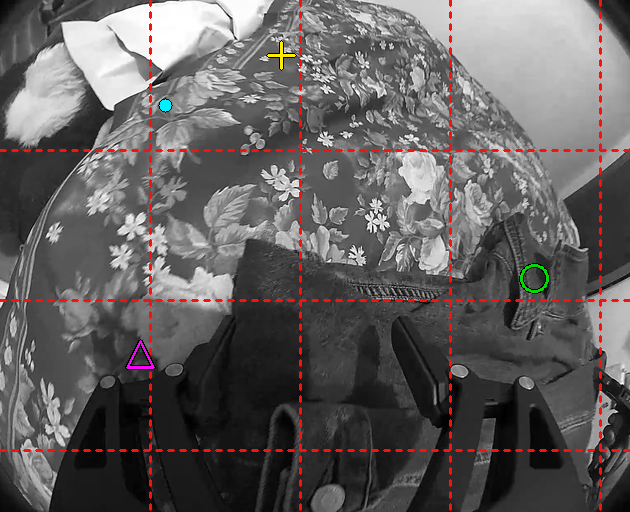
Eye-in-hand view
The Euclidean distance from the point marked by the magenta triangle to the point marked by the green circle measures 27.8 centimeters.
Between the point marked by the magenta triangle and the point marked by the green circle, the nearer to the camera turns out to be the point marked by the magenta triangle.
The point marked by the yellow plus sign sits 20.0 centimeters from the camera.
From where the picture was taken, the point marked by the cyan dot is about 11.7 centimeters away.
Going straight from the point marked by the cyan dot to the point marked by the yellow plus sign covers 15.3 centimeters.
